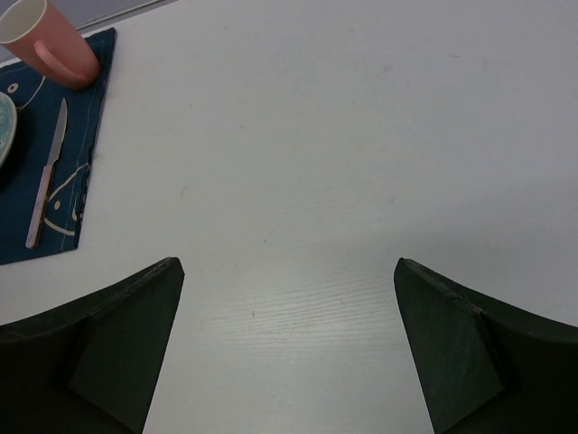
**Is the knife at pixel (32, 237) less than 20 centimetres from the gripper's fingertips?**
No

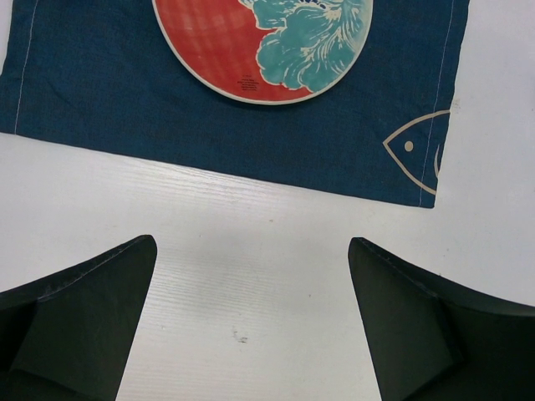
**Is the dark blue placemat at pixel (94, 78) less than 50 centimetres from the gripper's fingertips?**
Yes

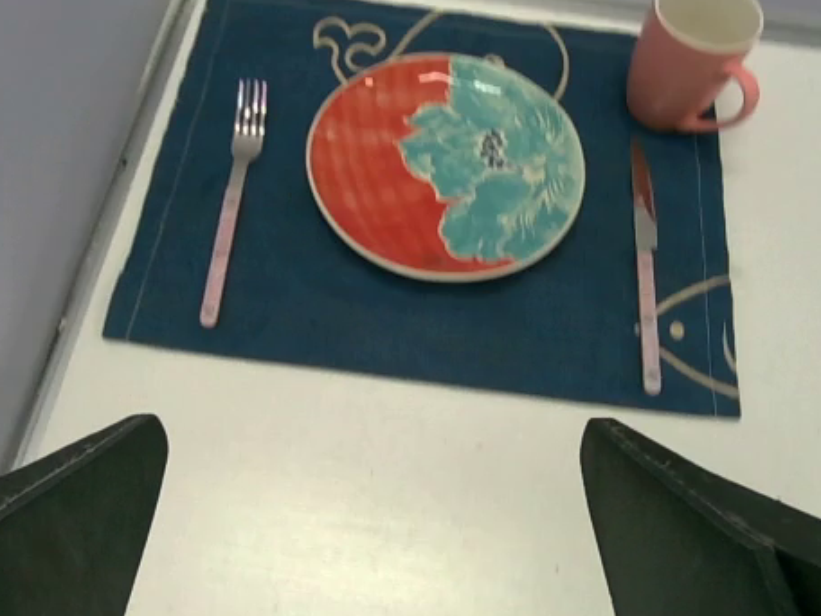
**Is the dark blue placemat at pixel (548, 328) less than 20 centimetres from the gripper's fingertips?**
No

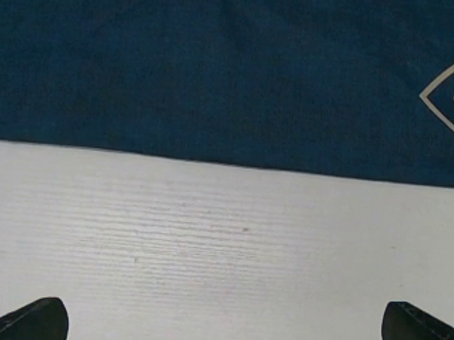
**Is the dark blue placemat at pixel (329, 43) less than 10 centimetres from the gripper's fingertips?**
No

